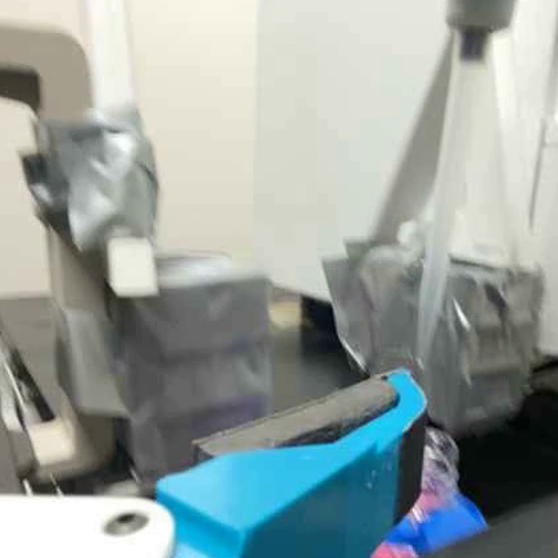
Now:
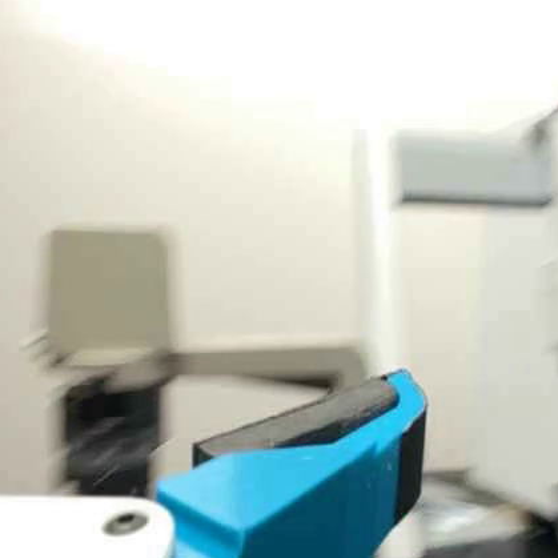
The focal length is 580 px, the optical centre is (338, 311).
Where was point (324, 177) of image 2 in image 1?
out of view
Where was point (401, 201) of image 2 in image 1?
out of view
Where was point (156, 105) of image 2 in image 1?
out of view
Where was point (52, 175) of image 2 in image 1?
out of view
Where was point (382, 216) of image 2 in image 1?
out of view
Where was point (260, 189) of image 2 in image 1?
out of view
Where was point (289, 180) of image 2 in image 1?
out of view
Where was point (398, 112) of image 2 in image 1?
out of view
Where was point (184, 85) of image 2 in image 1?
out of view
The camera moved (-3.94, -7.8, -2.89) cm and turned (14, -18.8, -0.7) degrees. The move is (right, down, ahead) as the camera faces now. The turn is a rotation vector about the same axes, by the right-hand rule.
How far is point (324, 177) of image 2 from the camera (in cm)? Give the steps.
Match in image 1: out of view, so can't triangulate
Estimated depth ≈ 91.8 cm
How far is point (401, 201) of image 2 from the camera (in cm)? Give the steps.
Match in image 1: out of view, so can't triangulate
Estimated depth ≈ 40.7 cm
